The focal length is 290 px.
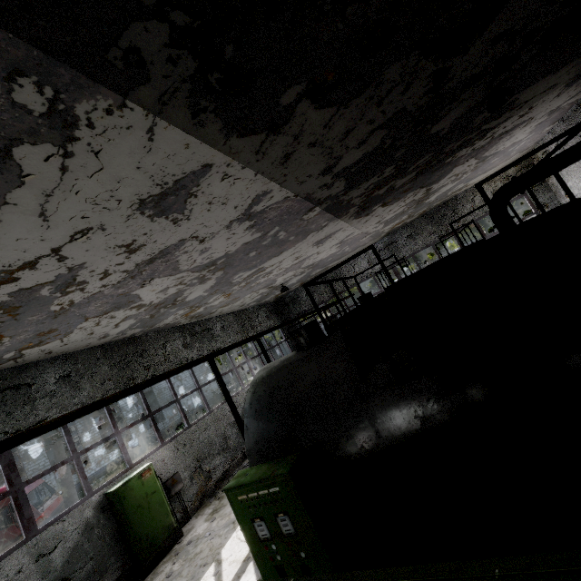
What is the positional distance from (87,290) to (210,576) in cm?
714

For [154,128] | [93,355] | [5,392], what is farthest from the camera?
[93,355]

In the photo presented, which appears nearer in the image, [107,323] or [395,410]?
[395,410]

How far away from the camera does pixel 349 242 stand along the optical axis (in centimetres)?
1528

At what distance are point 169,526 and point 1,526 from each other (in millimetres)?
9274

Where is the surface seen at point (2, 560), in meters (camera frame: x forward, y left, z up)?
(6.53, 6.48, -6.07)

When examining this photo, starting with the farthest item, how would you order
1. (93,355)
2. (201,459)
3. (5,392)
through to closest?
(201,459) > (93,355) > (5,392)

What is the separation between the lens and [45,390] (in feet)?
28.2

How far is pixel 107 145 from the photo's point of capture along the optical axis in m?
3.21

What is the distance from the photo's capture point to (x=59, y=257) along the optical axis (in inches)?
183

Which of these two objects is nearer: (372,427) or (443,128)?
(372,427)

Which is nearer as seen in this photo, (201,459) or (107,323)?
(107,323)

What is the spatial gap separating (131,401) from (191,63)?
3880cm

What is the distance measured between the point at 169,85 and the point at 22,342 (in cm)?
747

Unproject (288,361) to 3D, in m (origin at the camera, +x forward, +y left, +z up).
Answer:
(6.11, 0.05, -1.50)

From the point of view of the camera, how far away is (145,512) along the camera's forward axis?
8.78 m

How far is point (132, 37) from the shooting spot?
2.40m

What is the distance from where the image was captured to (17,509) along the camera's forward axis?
7.09 m

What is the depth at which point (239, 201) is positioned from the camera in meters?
5.74

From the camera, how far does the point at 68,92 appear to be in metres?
2.54

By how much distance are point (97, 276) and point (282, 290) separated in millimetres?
11329

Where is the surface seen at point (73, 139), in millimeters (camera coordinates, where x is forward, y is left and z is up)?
(2957, 2204, 1539)

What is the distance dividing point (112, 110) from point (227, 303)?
1215 cm
